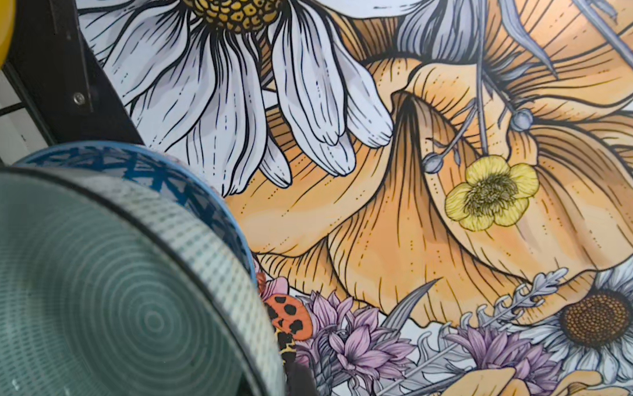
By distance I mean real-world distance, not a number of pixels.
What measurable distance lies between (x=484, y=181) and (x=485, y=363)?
0.552 feet

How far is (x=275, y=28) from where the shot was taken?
26.3 centimetres

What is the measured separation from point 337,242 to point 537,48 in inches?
7.58

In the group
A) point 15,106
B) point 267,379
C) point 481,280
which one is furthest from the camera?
point 481,280

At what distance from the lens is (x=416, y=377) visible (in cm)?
39.2

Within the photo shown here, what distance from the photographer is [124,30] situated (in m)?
0.264

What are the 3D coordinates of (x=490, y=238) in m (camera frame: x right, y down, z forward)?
(0.135, 0.029, 0.328)

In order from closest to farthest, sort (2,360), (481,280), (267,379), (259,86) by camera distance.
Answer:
1. (267,379)
2. (2,360)
3. (259,86)
4. (481,280)

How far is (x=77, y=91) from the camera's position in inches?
6.92

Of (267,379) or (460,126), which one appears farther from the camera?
(460,126)

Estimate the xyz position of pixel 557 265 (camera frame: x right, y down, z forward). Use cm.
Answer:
(18.8, 4.8, 33.7)

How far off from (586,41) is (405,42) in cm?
11.5

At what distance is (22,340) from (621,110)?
35.7cm

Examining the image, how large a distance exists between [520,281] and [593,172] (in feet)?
0.314

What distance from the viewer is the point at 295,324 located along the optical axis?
0.372 metres

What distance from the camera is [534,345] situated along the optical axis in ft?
1.217

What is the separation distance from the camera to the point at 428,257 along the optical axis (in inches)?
13.26

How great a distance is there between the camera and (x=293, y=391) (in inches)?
3.34

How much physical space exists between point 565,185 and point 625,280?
0.318ft

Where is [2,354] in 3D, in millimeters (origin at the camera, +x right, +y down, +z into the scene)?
(-99, 46, 116)

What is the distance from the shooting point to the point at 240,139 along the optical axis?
0.297 meters

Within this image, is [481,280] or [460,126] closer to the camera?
[460,126]

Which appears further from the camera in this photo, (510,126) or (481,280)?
(481,280)
